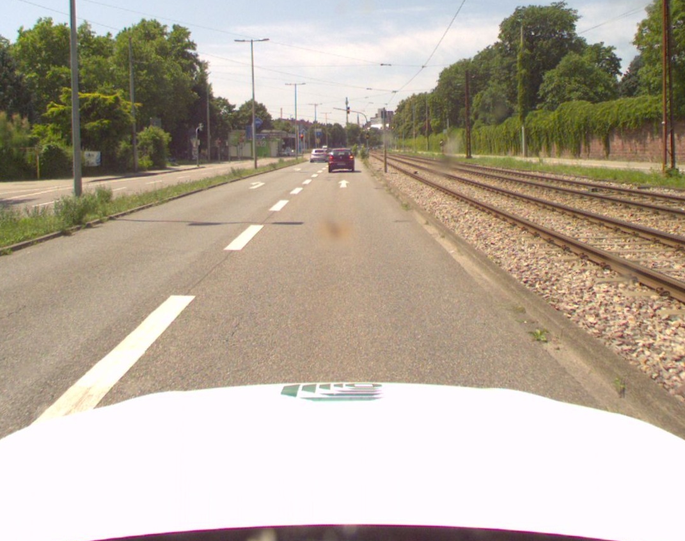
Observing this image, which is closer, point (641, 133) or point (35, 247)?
point (35, 247)

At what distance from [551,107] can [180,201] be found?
37.5 m

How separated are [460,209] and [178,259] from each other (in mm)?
7189

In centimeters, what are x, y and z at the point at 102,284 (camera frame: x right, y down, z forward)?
(-274, 14, 712)

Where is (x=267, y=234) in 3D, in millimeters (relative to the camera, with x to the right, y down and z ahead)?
(-1305, -637, 10736)

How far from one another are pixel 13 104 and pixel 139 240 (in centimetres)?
7122

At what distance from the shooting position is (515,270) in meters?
7.34

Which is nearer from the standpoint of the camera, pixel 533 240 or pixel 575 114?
pixel 533 240

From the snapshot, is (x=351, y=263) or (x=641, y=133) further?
(x=641, y=133)

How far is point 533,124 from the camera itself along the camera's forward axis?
46.6 meters

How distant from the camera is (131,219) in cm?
1376

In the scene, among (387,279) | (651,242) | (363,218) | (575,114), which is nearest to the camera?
(387,279)

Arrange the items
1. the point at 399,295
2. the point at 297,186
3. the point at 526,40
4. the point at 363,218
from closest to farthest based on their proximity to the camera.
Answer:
the point at 399,295
the point at 363,218
the point at 297,186
the point at 526,40

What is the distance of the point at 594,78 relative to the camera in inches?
1946

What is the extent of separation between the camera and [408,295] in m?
6.42

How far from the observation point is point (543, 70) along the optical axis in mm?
54656

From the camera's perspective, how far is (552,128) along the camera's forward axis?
141ft

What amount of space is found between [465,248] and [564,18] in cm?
5412

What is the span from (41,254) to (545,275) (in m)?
7.09

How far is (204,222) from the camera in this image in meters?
12.8

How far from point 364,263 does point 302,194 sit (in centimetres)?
1216

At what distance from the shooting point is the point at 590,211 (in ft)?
38.4

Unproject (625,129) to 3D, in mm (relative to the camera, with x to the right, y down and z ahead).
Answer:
(15010, -7422, 32620)
